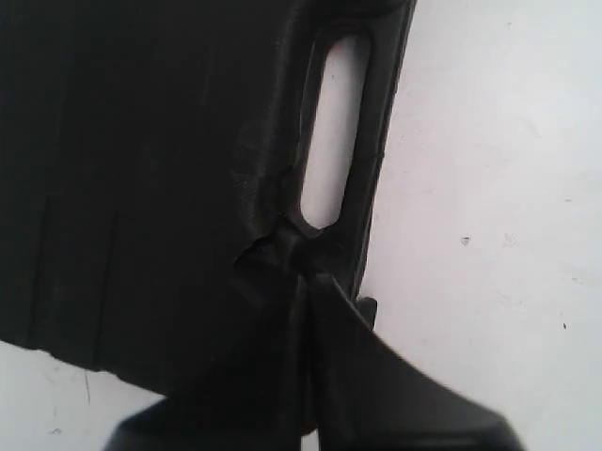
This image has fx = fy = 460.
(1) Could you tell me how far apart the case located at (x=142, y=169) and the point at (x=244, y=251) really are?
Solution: Around 2.4 in.
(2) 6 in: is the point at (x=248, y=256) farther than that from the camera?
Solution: Yes.
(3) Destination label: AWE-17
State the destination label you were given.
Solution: AWE-17
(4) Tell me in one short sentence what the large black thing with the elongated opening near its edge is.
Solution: It looks like a black plastic case with a carrying handle.
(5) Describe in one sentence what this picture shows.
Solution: A black object that looks like a plastic case with a built-in handle lies on a scuffed white surface, with dark gripper fingers reaching in from the bottom edge.
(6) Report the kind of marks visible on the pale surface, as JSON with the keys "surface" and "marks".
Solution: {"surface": "white", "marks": "small dark specks and scuffs"}
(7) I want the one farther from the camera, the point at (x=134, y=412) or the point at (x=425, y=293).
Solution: The point at (x=134, y=412).
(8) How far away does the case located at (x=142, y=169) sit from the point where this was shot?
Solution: Around 8.4 in.
